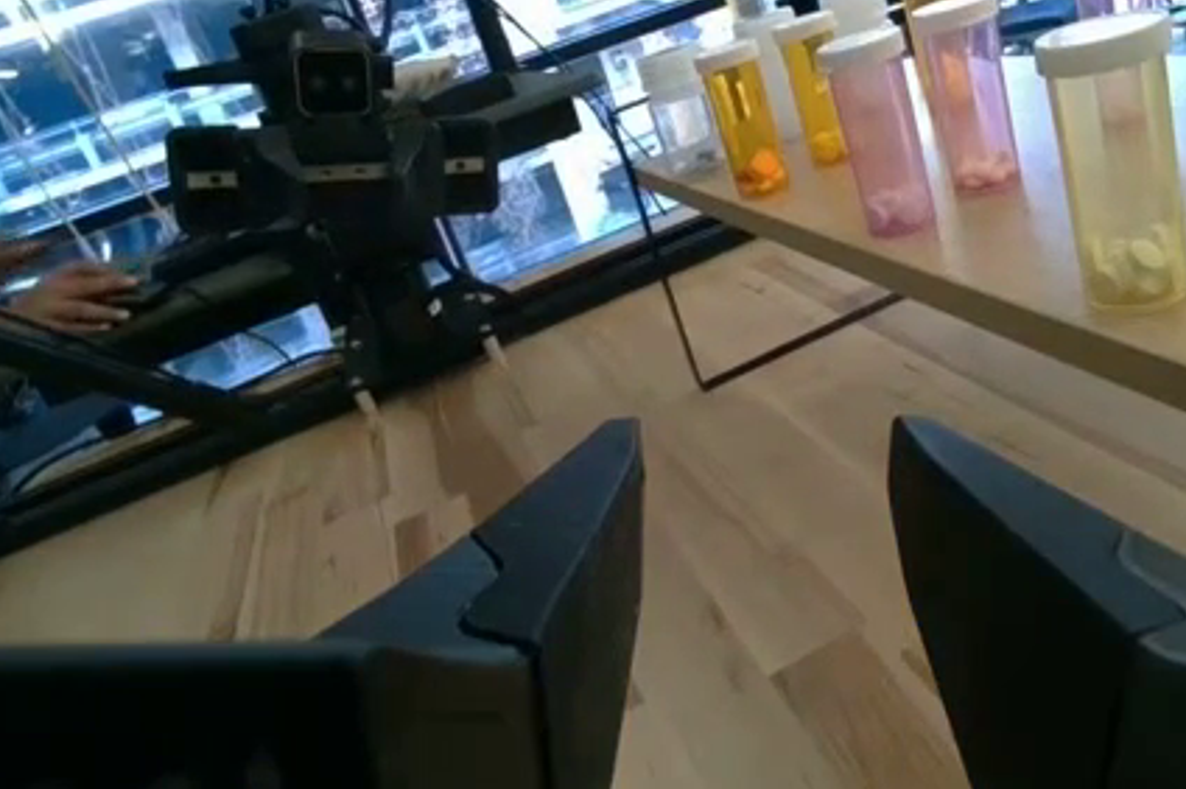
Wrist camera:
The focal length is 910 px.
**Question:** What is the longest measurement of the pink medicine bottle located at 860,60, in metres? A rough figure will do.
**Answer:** Roughly 0.06 metres at its longest.

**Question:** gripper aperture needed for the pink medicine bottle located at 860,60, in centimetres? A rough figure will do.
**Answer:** 2 centimetres

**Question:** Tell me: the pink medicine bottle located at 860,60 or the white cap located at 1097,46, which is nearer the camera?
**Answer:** I'd say the white cap.

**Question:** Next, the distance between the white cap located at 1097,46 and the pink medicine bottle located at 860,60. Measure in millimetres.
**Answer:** About 95 millimetres apart.

